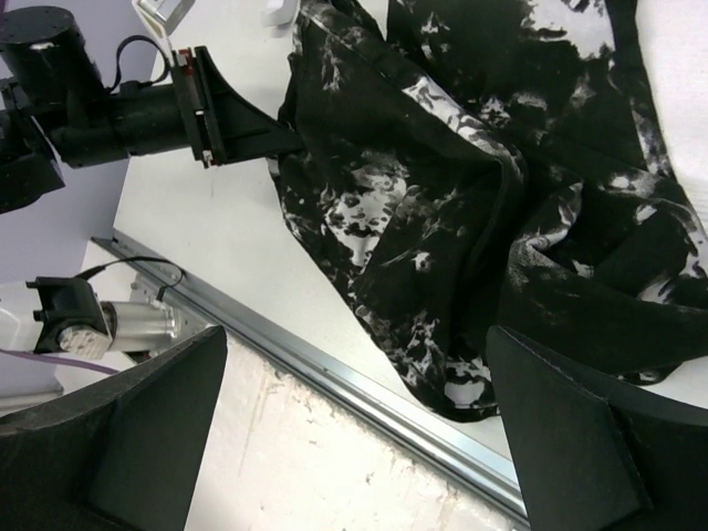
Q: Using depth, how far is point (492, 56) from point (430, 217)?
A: 0.141 meters
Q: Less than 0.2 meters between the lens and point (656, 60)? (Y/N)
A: N
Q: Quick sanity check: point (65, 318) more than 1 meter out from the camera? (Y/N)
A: N
